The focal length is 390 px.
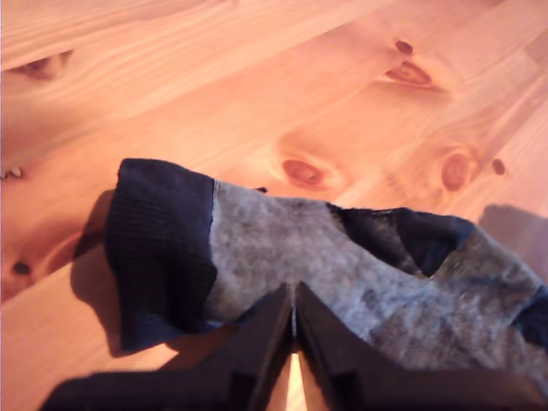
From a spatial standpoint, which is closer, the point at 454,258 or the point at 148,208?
the point at 148,208

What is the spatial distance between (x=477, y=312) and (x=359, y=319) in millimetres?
63

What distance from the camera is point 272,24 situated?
0.256 m

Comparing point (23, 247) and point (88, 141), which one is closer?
point (23, 247)

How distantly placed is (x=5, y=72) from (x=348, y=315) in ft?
0.641

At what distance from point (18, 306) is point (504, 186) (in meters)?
0.281

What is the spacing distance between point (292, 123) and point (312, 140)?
0.016 metres

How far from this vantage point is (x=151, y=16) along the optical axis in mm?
227

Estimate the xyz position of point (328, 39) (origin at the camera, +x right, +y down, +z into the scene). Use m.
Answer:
(0.031, -0.120, 0.268)

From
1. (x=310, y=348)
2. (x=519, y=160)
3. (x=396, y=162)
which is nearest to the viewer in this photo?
(x=310, y=348)

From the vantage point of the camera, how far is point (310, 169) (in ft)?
0.708

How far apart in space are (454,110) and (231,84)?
16.2 cm

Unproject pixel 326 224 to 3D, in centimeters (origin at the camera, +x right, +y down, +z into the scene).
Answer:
(2.0, 0.5, 17.8)

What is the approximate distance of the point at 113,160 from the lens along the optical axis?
0.182 meters

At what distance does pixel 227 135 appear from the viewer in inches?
8.17

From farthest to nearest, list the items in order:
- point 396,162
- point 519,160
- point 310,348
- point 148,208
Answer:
point 519,160 > point 396,162 > point 148,208 > point 310,348

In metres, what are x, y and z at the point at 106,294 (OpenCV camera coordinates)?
(-0.072, 0.033, 0.158)

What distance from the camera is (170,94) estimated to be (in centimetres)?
20.8

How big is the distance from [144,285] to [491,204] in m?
0.218

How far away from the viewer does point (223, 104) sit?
0.216m

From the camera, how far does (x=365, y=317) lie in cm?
17.0

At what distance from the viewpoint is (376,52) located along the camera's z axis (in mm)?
279

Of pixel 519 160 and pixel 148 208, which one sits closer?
pixel 148 208
